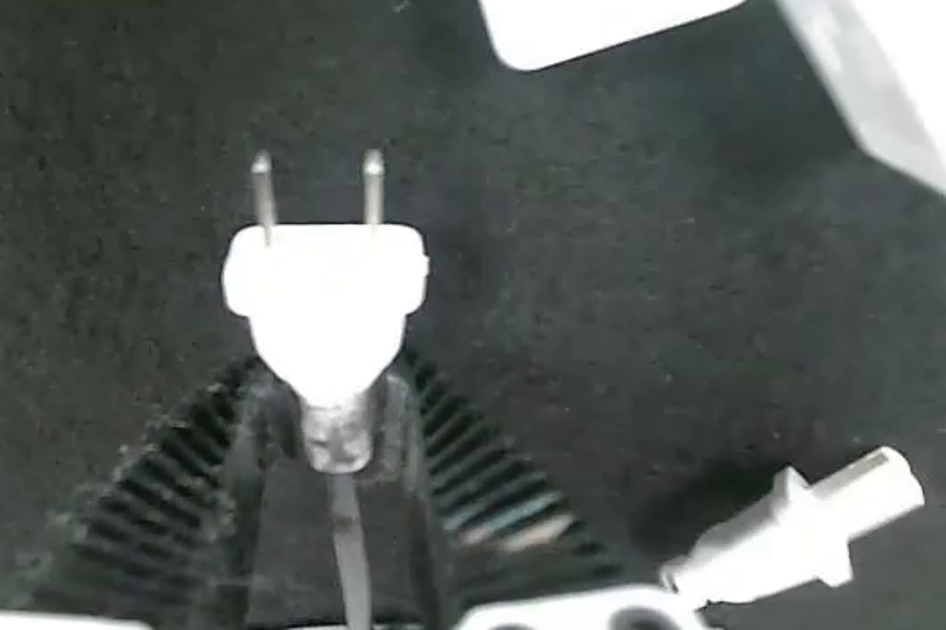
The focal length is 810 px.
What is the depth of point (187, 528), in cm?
9.1
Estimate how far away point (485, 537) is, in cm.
9.0
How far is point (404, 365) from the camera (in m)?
0.120
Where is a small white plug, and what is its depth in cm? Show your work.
Pixel: (794, 523)
Edge pixels: (719, 602), (901, 456)
Span in the image = √((901 - 719)² + (602 - 456)²) = 233 px
Real span ≈ 4.5 cm
Distance from the camera = focal length × real span / span in the image = 810 × 4.5 / 233 = 15.6 cm
